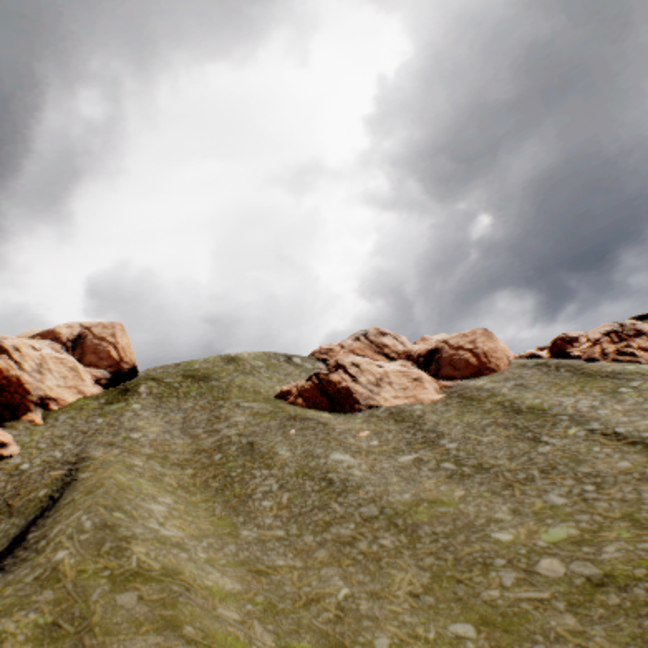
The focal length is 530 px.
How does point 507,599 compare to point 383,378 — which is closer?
point 507,599

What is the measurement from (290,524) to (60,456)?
27.6 m

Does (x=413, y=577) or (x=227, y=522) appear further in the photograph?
(x=227, y=522)

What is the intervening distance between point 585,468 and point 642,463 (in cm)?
294

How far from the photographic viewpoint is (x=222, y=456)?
43849mm

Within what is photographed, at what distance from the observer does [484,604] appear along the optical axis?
23297 mm

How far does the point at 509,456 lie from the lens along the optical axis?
3678 cm

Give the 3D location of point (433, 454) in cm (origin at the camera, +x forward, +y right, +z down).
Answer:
(3986, 806, 1001)

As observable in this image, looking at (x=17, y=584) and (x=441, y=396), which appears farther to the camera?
(x=441, y=396)

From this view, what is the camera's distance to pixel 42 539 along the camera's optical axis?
27758 millimetres

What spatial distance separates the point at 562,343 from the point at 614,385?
1629cm

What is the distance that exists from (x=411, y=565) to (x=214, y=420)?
103 ft

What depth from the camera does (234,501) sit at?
3559 cm

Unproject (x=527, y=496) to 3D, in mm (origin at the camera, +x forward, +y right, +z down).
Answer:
(31458, 11843, 10273)

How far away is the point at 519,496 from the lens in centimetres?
3162

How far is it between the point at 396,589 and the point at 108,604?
13.1 m

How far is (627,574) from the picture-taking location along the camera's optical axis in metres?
23.3

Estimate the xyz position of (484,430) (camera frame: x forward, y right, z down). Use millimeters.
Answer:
(41642, 12341, 8460)

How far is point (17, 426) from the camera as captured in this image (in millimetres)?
55791

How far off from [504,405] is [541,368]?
988cm

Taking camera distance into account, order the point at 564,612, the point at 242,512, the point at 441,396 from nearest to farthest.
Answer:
the point at 564,612, the point at 242,512, the point at 441,396

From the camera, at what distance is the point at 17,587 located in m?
22.8

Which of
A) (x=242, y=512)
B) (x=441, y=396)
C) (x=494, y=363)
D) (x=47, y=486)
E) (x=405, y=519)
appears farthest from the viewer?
(x=494, y=363)
